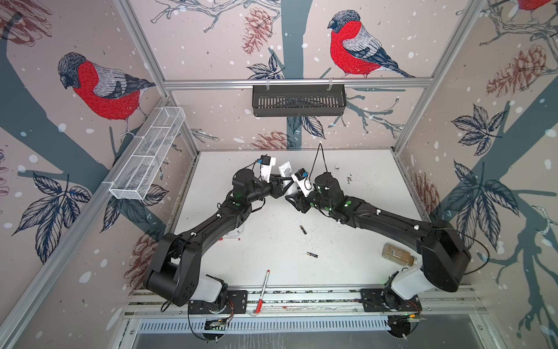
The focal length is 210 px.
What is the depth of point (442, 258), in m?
0.430
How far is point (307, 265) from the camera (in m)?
0.838
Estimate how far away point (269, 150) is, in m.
1.300
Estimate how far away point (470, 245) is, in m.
0.766
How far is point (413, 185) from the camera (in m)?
1.123
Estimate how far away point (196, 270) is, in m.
0.455
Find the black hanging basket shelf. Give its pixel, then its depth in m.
(268, 99), 0.978 m
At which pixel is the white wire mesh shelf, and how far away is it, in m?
(160, 135), 0.888 m
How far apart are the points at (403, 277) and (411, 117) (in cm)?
82.5
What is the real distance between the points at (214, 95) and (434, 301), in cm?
124.8
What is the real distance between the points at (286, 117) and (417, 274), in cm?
87.9
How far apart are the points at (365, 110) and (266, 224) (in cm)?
76.5
